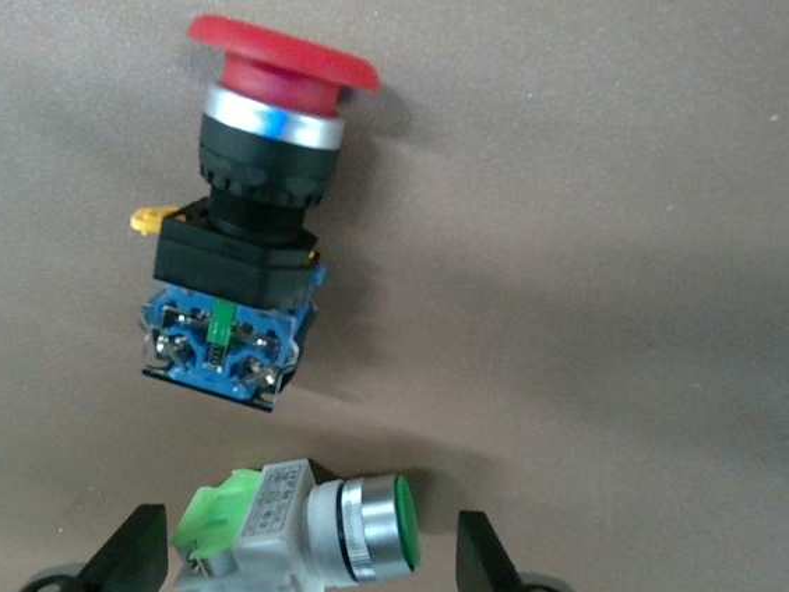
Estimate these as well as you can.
(1) How far should you strafe to line up with the red mushroom-cap switch near (246, 245)? Roughly is fine.
Solution: 1 centimeter to the left
(2) move needed by the fingertips to reach the green-capped white button near (302, 542), gripper frame
Roughly is fine.
Solution: 0 centimeters to the left, 1 centimeter up, 3 centimeters back
(3) Vertically, in the gripper's view, how far is the red mushroom-cap switch near (246, 245) from the jaws' center line?
A. 9 centimeters down
B. 9 centimeters up
Solution: B
(4) Please report the distance between the lens and the red mushroom-cap switch near (246, 245).
A. 22 centimeters
B. 11 centimeters
C. 5 centimeters
D. 3 centimeters
Solution: B
